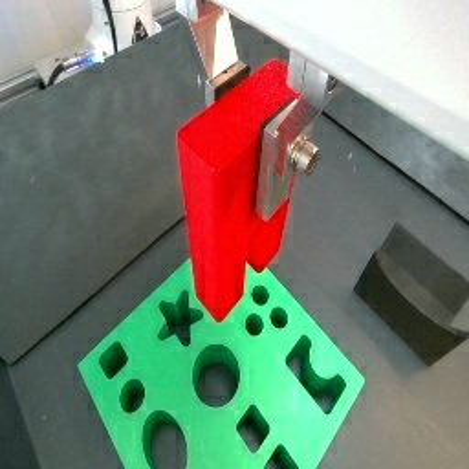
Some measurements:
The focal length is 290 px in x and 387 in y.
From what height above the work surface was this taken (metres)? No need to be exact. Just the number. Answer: 0.37
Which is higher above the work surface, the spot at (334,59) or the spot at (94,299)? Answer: spot at (334,59)
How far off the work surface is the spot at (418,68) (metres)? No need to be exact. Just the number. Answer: 0.34
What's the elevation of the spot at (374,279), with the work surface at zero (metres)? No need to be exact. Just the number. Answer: 0.04
